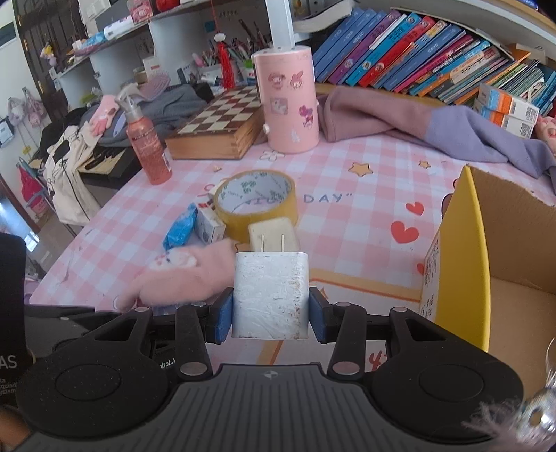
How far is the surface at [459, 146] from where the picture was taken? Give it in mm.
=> approx. 336 mm
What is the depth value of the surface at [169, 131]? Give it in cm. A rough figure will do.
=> approx. 49 cm
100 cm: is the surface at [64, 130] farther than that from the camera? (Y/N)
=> N
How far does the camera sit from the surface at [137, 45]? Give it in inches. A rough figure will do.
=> approx. 32 in
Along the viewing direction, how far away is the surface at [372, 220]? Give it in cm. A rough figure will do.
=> approx. 28 cm
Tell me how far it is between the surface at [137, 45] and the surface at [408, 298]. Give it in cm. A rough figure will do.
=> approx. 128 cm
